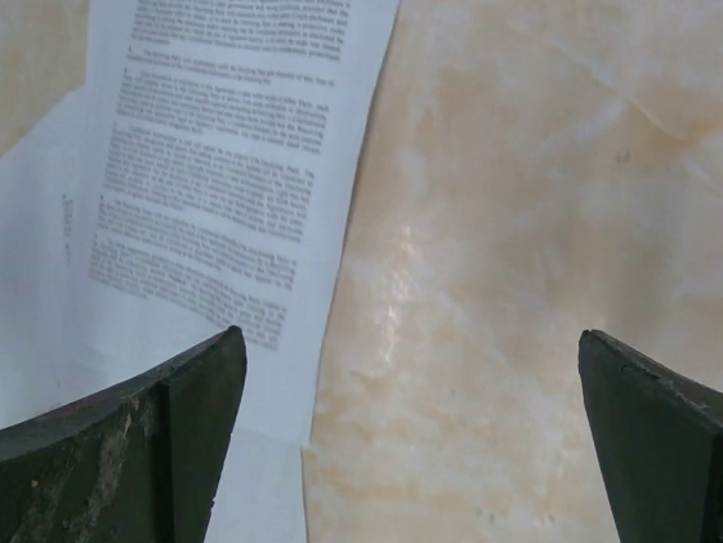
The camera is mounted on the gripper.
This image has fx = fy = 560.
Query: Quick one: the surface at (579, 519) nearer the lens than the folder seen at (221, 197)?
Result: yep
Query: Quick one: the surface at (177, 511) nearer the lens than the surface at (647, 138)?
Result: yep
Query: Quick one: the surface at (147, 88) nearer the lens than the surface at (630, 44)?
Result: nope
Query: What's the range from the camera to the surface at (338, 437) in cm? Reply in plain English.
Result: The picture puts the surface at (338, 437) at a depth of 29.8 cm.
